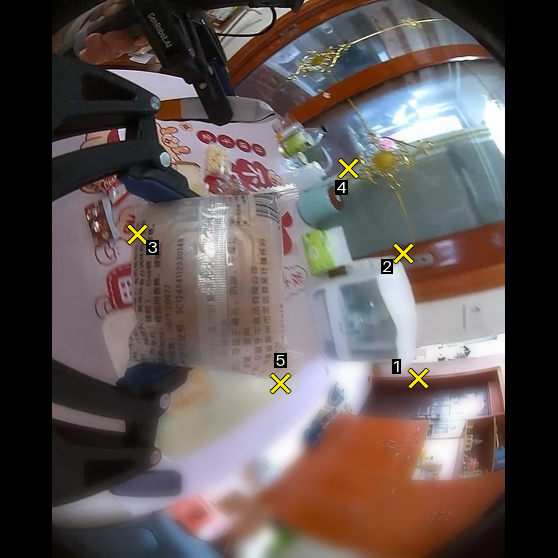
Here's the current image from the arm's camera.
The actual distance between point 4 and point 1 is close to 300.5 cm.
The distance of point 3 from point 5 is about 43.4 cm.
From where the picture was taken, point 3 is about 8.3 cm away.
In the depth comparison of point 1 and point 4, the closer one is point 4.
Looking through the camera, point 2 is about 57.8 cm away.
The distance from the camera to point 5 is 42.8 cm.
